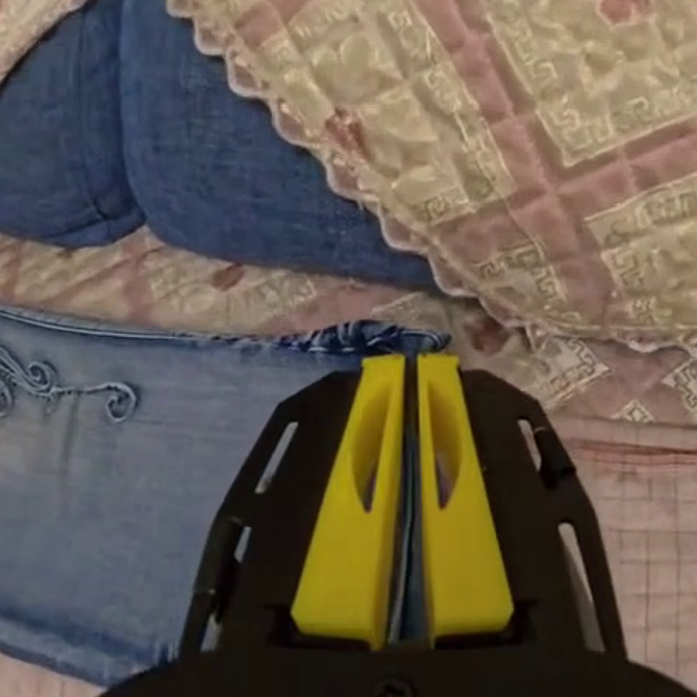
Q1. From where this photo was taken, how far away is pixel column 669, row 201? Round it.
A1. 0.14m

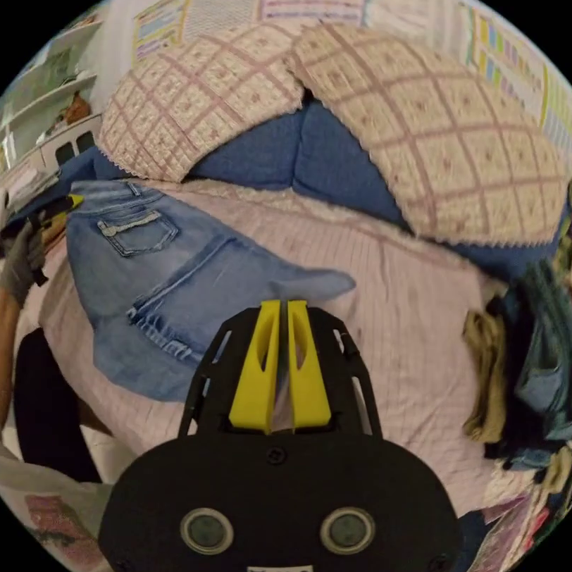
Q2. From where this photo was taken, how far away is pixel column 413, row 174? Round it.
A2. 0.33m

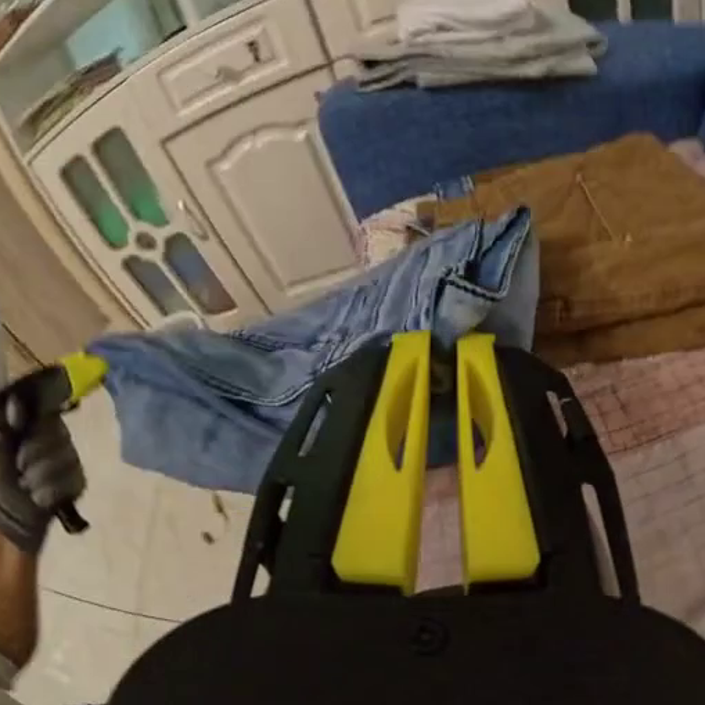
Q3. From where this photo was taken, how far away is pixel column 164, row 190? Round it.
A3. 0.98m

